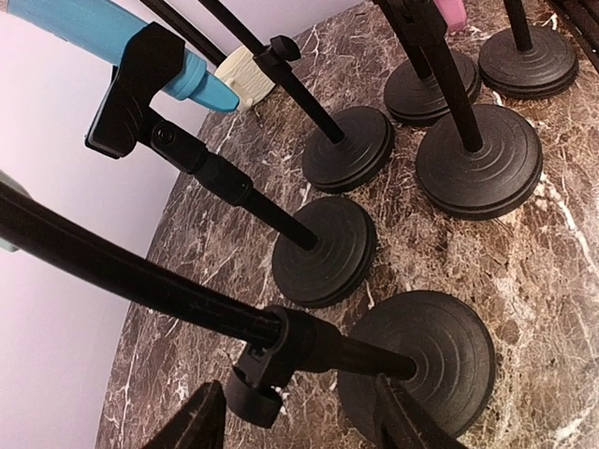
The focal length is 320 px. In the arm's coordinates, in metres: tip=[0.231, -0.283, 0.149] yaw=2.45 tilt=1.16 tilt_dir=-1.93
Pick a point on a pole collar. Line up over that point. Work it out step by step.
Pole collar: pixel (270, 365)
Where the gripper would land: (416, 401)
Gap right in the picture ≈ -0.009 m
Gap up in the picture ≈ 0.011 m
Picture right, in the arm's axes = (cos(yaw), sin(yaw)) = (cos(2.45), sin(2.45)) = (-0.770, 0.638)
Picture up, in the arm's axes = (-sin(yaw), cos(yaw)) = (-0.638, -0.770)
Move = gap right × picture right + gap up × picture up = -0.009 × (-0.770, 0.638) + 0.011 × (-0.638, -0.770) = (0.000, -0.014) m
New position = tip + move = (0.231, -0.283) + (0.000, -0.014) = (0.231, -0.297) m
Length of the move = √(0.000² + (-0.014)²) = 0.014 m
Lined up before the move (within 0.02 m)? 0.014 < 0.02, so yes
